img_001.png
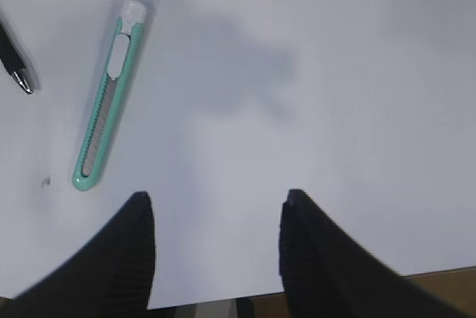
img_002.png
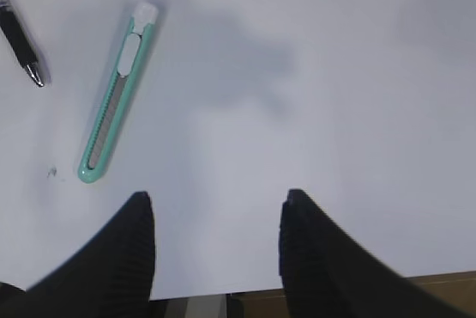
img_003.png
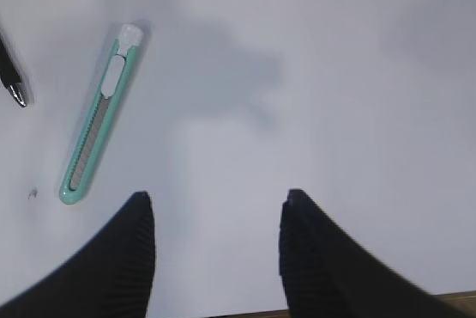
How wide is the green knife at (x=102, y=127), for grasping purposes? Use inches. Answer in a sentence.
I'd put it at 0.7 in.

